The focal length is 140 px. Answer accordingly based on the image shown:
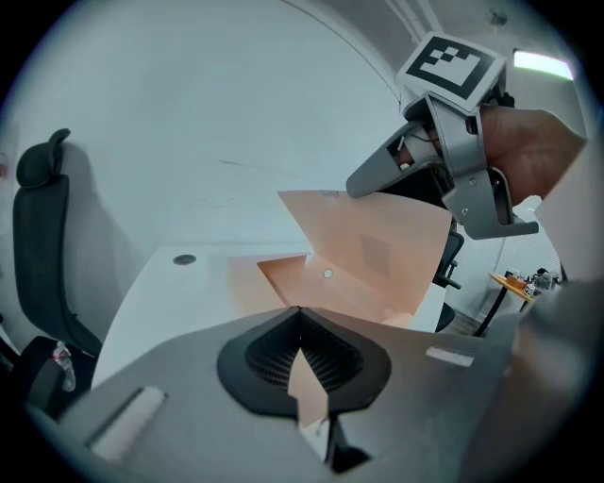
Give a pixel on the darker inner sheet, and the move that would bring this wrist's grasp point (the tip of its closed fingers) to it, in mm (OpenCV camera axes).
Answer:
[303, 274], offset (-2, 51, 290)

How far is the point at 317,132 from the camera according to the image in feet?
1.88

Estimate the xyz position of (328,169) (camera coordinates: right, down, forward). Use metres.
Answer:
(0.139, -0.352, 0.672)

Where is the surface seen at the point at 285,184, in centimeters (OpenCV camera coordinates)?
(-6.7, -23.0, 57.6)

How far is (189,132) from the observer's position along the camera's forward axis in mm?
324

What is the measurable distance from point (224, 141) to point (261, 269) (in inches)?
17.69

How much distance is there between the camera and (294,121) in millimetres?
502

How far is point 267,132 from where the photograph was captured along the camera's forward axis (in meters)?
0.47

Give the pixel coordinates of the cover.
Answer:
[377,254]

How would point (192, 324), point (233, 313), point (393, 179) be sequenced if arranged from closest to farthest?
point (393, 179), point (192, 324), point (233, 313)

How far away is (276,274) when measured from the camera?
0.37m

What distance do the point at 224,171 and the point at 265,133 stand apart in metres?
0.21

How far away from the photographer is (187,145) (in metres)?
0.34

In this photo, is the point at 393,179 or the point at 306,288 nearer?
the point at 393,179

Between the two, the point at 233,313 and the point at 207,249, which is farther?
the point at 207,249

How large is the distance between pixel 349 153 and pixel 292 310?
2.845 feet

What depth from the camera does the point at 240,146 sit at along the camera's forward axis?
43.4 centimetres

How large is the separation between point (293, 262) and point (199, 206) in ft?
1.23

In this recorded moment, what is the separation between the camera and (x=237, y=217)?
0.51 metres
